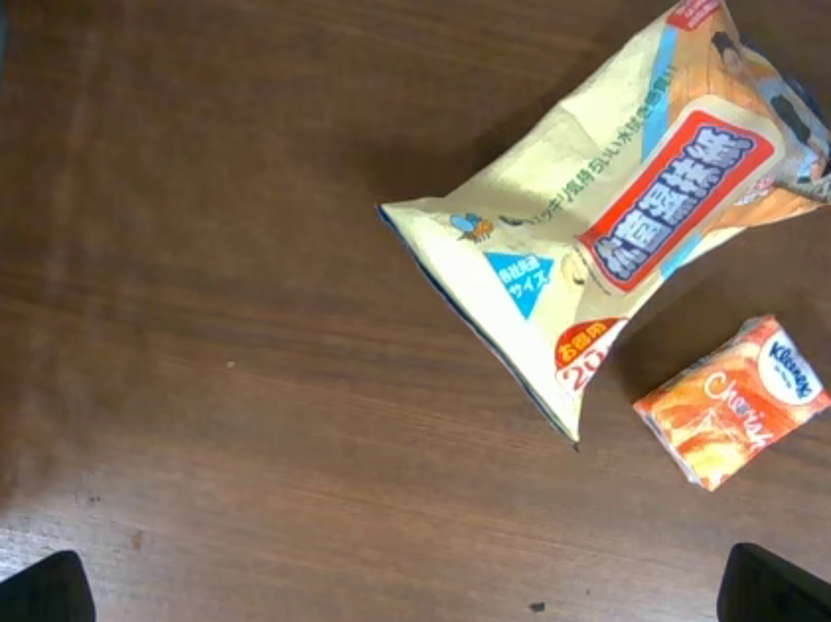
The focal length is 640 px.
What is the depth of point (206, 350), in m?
0.335
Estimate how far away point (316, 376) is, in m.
0.334
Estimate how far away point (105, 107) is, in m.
0.329
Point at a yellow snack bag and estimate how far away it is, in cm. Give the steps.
Location: (681, 155)
Edge pixels: (473, 328), (777, 73)
Size in pixels = √((777 − 473)² + (328 − 73)²) = 397 px
Physical size ≈ 18.1 cm
Distance from the camera = focal length × physical size ÷ size in pixels = 640 × 18.1 ÷ 397 = 29.2 cm
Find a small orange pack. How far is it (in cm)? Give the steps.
Location: (749, 393)
Edge pixels: (669, 451), (799, 355)
Size in pixels = √((799 − 669)² + (451 − 355)²) = 162 px
Physical size ≈ 7.4 cm
Distance from the camera = focal length × physical size ÷ size in pixels = 640 × 7.4 ÷ 162 = 29.2 cm
